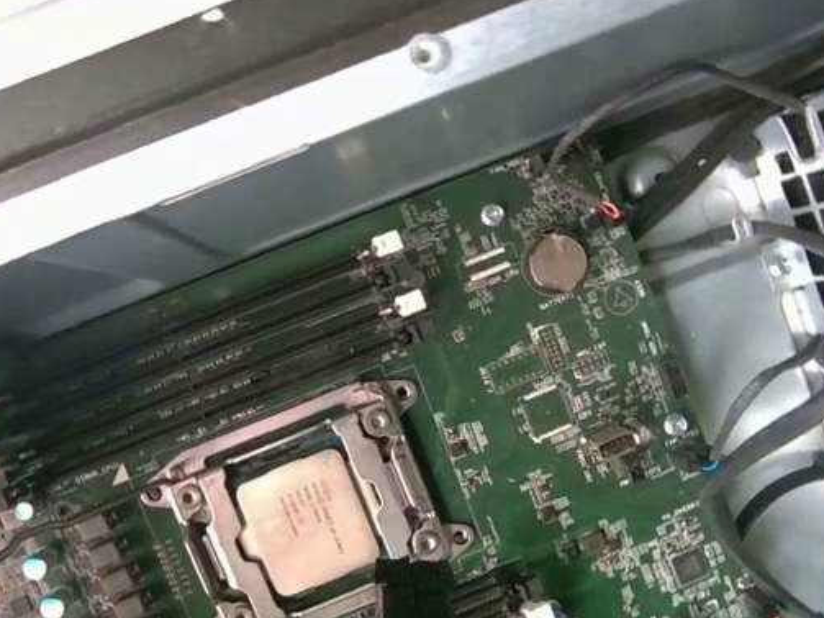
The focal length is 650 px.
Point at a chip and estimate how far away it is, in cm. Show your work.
Pixel: (307, 531)
Opposite edges: (278, 467), (326, 582)
Size in pixels = sqrt((326 - 278)**2 + (582 - 467)**2) = 125 px
Physical size ~ 4.4 cm
Distance from the camera = focal length * physical size / size in pixels = 650 * 4.4 / 125 = 22.9 cm
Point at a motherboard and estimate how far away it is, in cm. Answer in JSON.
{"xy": [443, 379], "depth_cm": 23.3}
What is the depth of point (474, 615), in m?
0.232
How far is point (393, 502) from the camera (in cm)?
22.7
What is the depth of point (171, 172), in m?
0.079
